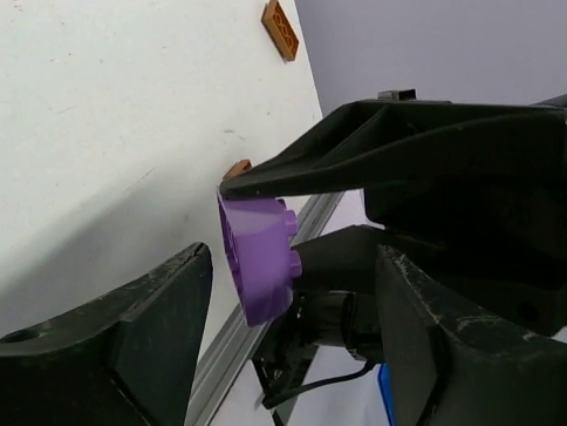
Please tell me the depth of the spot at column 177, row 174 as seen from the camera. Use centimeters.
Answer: ~36.7 centimeters
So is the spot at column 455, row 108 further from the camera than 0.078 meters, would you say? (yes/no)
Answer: yes
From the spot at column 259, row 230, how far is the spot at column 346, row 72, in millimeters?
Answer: ~559 millimeters
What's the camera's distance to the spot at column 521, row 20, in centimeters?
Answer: ~54.7 centimeters
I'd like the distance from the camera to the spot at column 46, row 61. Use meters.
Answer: ~0.268 meters
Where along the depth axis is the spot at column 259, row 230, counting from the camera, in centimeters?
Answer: ~14.3 centimeters
